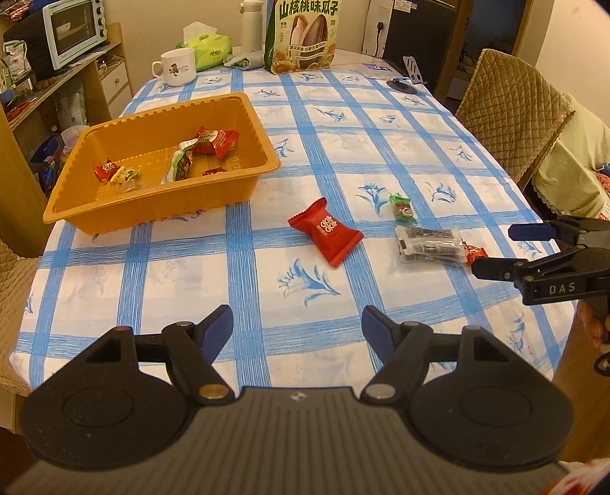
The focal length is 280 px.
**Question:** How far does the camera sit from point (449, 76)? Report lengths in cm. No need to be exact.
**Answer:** I'd say 223 cm.

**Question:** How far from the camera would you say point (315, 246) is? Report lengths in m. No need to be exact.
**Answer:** I'd say 0.31 m.

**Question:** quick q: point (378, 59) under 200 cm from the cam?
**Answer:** Yes

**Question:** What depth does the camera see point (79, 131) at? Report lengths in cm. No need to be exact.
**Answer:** The camera is 84 cm from point (79, 131).

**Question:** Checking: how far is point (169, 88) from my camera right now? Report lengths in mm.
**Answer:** Its depth is about 566 mm.

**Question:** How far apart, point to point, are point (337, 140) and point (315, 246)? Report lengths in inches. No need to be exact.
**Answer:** roughly 9 in

